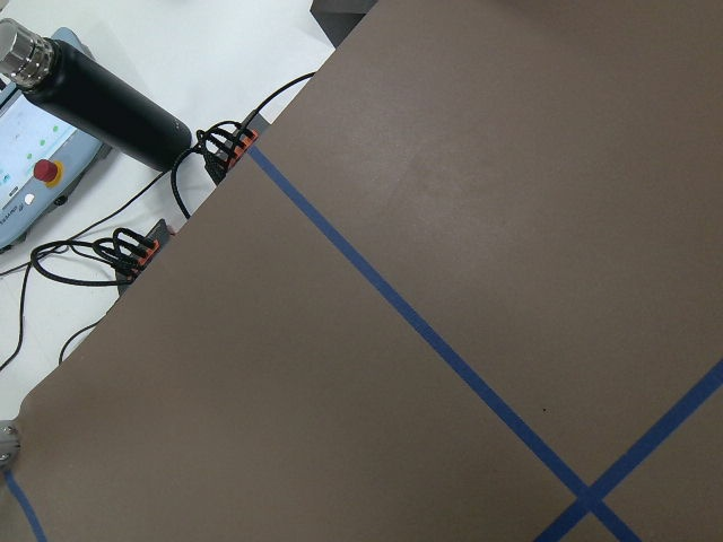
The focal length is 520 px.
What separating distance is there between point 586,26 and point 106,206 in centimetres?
59.8

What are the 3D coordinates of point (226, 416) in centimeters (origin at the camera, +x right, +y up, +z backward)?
(-11.6, -12.6, -44.5)

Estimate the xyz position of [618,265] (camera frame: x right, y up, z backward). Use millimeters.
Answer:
(178, 2, -361)

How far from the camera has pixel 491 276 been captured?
0.391 metres

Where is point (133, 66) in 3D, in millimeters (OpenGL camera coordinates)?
(-318, 283, -725)

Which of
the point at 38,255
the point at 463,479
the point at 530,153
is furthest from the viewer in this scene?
the point at 38,255

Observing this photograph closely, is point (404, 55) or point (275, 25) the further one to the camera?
point (275, 25)

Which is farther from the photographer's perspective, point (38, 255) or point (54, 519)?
point (38, 255)

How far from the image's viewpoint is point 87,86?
0.527 meters

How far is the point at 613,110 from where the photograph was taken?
38.4 cm

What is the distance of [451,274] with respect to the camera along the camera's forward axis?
0.402m

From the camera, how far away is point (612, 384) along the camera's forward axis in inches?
13.66

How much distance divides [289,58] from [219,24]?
0.132m

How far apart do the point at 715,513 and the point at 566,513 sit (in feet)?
0.280

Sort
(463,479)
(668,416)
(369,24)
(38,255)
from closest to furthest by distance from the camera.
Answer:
(668,416), (463,479), (369,24), (38,255)

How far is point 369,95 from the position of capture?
461 millimetres

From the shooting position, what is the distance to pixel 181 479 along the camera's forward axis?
44.8 centimetres

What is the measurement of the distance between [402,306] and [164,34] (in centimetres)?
55.8

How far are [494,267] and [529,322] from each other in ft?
0.158

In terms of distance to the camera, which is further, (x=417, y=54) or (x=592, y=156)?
(x=417, y=54)

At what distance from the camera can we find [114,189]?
27.29 inches

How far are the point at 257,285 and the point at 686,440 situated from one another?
0.339 metres

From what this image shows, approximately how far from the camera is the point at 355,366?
1.358ft
